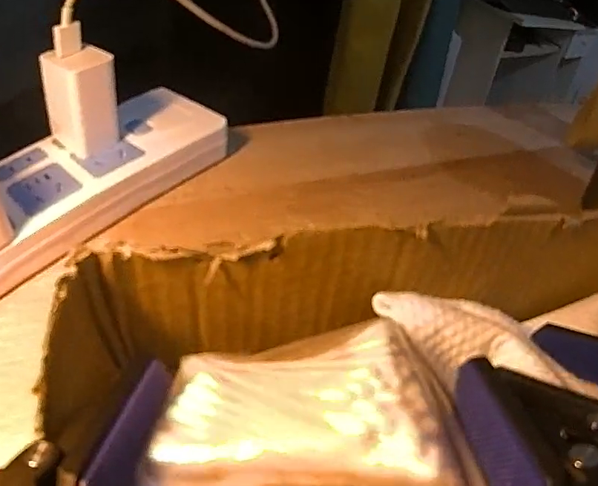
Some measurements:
Distance from camera: which is greater, the spot at (530, 346) or the spot at (264, 403)?

the spot at (530, 346)

What depth would a depth sensor at the camera report for the spot at (326, 418)? (Unit: metres)

approximately 0.099m

From where this photo was taken, how far away is the spot at (507, 427)? (Unit: metres)

approximately 0.082m

Can you measure the spot at (269, 243) to the spot at (507, 427)? (Unit: metres)

approximately 0.086m

